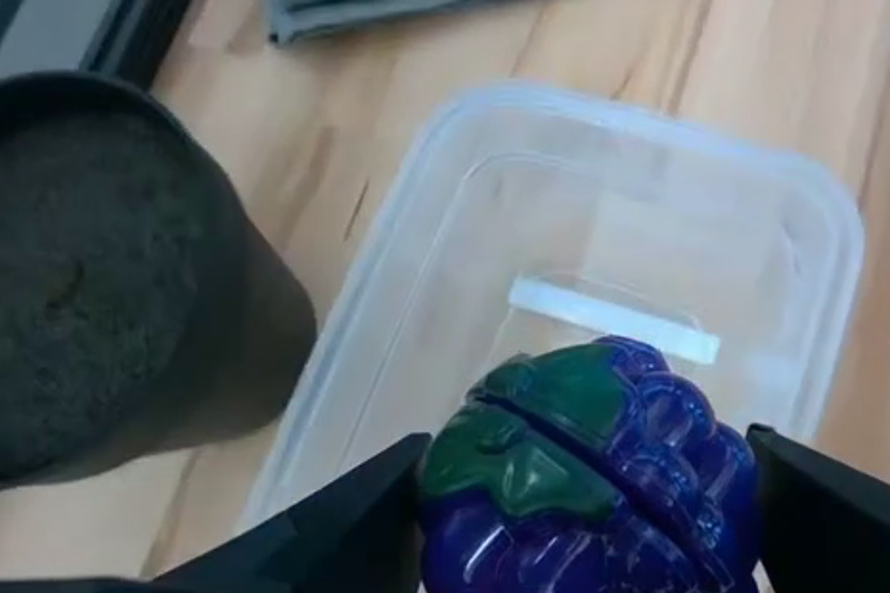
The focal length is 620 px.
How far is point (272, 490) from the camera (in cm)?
15.6
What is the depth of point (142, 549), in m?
0.248
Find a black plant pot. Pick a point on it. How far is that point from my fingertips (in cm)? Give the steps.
Where the fingertips would meet: pixel (584, 458), depth ≈ 11.0 cm
Black plant pot: pixel (186, 402), depth ≈ 17.5 cm
Ahead = object depth - fingertip depth = 17.5 - 11.0 = 6.5 cm
Right of the fingertips ≈ -10.7 cm
Down from the fingertips ≈ -0.4 cm
Straight-line distance = √(ahead² + right² + down²) = √(6.5² + (-10.7)² + (-0.4)²) = 12.5 cm
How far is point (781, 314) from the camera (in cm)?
23.3
